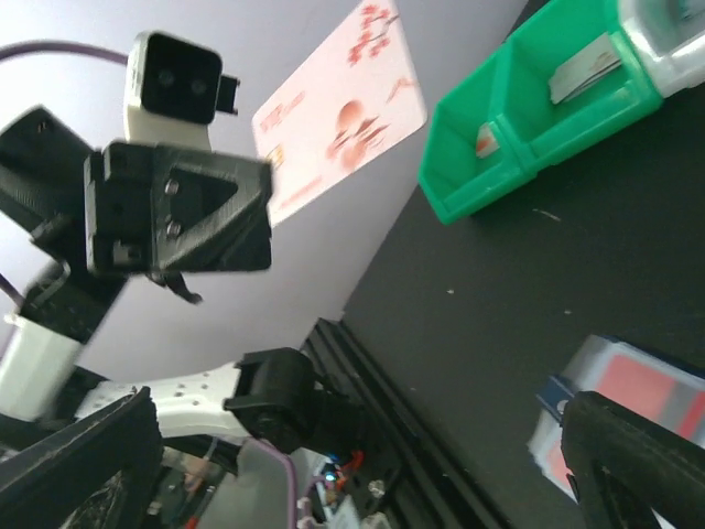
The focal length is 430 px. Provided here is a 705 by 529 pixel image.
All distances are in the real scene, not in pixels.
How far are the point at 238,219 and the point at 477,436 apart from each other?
10.70 inches

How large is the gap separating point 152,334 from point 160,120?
1.831ft

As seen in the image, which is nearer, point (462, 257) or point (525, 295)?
point (525, 295)

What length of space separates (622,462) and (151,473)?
9.2cm

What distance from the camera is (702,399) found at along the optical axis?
0.22m

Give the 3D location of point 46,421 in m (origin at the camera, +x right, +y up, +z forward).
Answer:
(-0.300, -0.155, 0.424)

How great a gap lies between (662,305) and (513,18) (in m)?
0.69

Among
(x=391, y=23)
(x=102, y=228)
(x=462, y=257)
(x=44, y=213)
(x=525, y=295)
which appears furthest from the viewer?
(x=462, y=257)

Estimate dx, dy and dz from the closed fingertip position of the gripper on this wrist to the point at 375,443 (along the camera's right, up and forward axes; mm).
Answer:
(25, -148, 343)

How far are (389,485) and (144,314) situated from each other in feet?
1.63

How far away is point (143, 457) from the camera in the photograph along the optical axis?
0.288 ft

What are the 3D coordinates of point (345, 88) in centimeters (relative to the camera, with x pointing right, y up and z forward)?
(-0.1, 6.2, 14.9)

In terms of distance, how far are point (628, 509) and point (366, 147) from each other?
0.11m

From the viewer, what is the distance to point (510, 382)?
0.35m

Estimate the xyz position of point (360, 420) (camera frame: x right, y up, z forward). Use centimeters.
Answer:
(1.4, -16.6, 46.2)

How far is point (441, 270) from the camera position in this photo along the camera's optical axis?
0.52 metres

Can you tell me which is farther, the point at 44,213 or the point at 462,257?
the point at 462,257

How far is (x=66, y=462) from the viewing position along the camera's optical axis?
0.215 ft

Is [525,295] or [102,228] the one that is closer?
[102,228]

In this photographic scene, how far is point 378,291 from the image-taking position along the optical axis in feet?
2.09

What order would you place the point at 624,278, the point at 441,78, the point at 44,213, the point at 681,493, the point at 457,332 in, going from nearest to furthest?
1. the point at 681,493
2. the point at 44,213
3. the point at 624,278
4. the point at 457,332
5. the point at 441,78

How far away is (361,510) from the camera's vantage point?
408 millimetres

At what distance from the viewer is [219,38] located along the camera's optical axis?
0.65 meters

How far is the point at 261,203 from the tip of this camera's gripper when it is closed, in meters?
0.11

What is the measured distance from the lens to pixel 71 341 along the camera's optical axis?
13.83 inches

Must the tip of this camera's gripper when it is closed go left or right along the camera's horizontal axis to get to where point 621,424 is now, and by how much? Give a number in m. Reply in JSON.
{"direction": "right", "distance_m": 0.045}

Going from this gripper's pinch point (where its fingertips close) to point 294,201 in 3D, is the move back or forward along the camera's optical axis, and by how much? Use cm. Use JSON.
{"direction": "forward", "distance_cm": 7.4}
